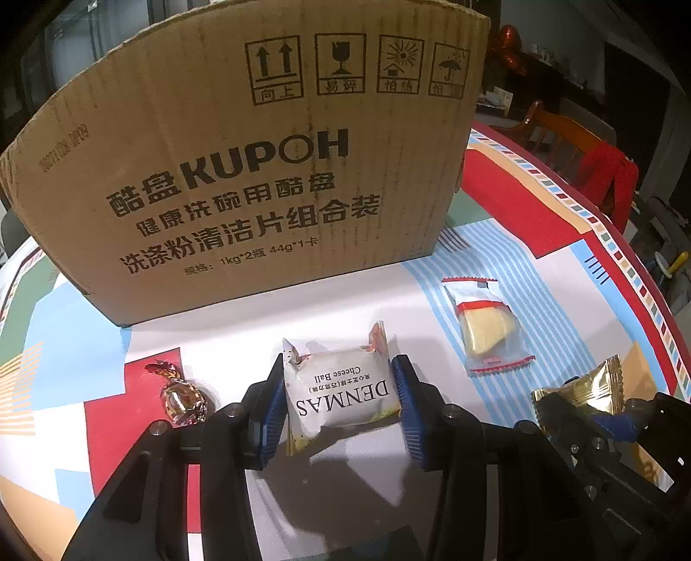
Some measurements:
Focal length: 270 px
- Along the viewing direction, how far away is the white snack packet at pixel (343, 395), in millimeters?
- 91 mm
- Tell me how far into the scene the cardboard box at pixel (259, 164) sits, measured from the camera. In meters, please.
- 0.088 m
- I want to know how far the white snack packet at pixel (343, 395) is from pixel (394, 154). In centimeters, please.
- 9.8 cm
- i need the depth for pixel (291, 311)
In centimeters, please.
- 14.9 cm
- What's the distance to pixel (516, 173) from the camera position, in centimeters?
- 25.7 cm
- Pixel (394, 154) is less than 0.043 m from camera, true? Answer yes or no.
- No
